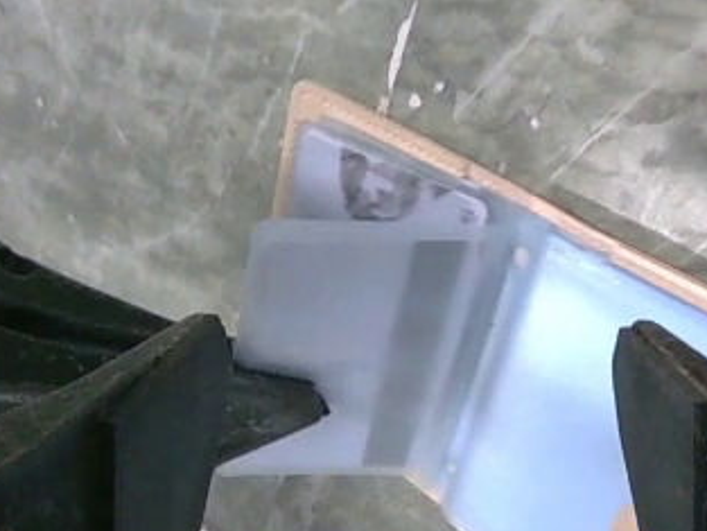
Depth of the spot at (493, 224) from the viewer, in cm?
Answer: 22.5 centimetres
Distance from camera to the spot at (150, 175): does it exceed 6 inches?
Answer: yep
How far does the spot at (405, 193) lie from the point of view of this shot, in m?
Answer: 0.241 metres
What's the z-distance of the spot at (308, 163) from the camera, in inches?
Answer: 10.3 inches
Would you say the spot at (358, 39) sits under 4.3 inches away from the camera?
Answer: nope
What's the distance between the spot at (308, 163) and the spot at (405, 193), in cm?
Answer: 3.6 centimetres
